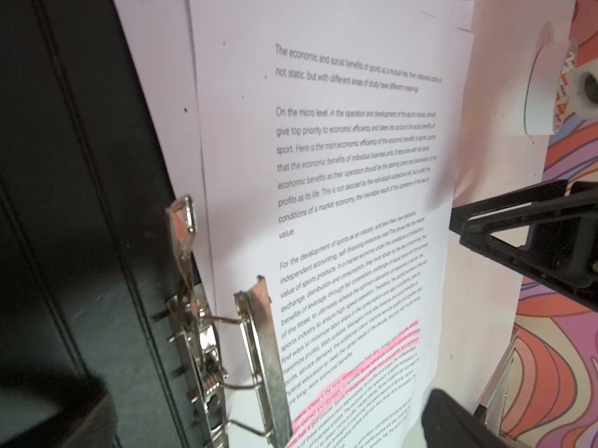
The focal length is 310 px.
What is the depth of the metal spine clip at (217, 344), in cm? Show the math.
Actual size ≈ 3.5 cm
Opposite edges: (178, 351), (275, 334)
Size in pixels = √((275 − 178)² + (351 − 334)²) = 98 px
Depth = focal length × actual size / size in pixels = 310 × 3.5 / 98 = 11.1 cm
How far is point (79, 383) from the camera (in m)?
0.092
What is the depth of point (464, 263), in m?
0.308
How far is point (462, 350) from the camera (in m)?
0.366
